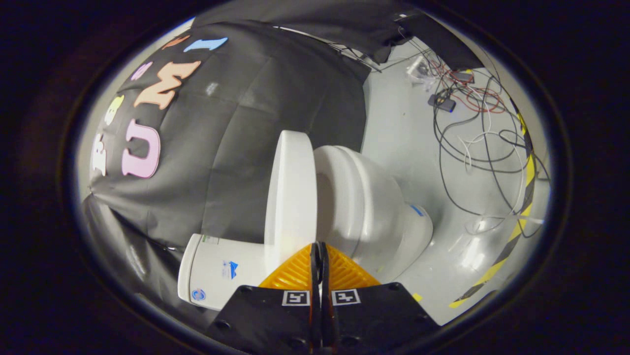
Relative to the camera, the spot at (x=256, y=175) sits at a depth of 645 mm.
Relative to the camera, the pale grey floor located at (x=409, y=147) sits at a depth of 549 mm.
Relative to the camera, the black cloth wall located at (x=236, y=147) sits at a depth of 590 mm.
